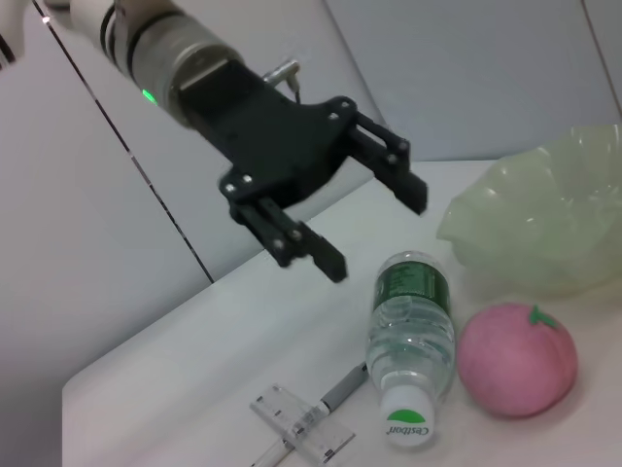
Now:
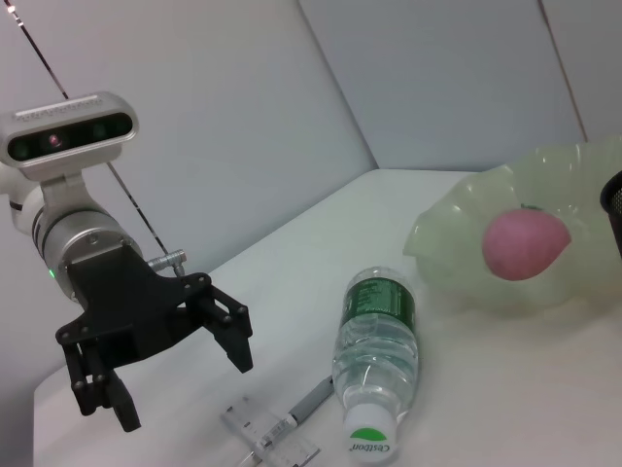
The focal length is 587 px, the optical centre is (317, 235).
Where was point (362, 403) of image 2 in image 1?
[399, 385]
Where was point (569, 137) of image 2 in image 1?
[605, 119]
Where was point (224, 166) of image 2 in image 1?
hidden
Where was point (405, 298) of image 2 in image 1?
[439, 281]
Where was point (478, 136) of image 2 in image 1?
[509, 122]
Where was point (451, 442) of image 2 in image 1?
[493, 426]
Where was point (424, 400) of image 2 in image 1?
[462, 385]
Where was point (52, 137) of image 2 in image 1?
moved
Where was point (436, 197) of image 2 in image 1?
[466, 186]
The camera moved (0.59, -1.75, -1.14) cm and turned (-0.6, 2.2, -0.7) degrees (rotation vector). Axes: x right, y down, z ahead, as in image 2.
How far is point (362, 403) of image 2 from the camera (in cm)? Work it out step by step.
In image 1: (399, 385)
Lens distortion: small
With the camera's turn undone = (399, 385) rotated by (0.6, -2.2, 0.7) degrees = (374, 379)
Shift in y = 379 - 403 = -24 px
Pixels from centre = 379 - 235 = 144 px
Depth = (focal length * move down - pixels from centre * move ahead) / shift = (587 * (-1.75) - 144 * (-1.14)) / (-24) = (-1027.25 - (-164.16)) / (-24) = -863.09 / (-24) = 36.0 cm
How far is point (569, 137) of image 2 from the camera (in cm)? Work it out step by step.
In image 1: (605, 119)
Lens distortion: small
With the camera's turn undone = (605, 119) rotated by (0.6, -2.2, 0.7) degrees = (579, 118)
Shift in y = 118 - 137 = -19 px
Pixels from centre = 118 - 235 = -117 px
Depth = (focal length * move down - pixels from centre * move ahead) / shift = (587 * (-1.75) - (-117) * (-1.14)) / (-19) = (-1027.25 - 133.38) / (-19) = -1160.63 / (-19) = 61.1 cm
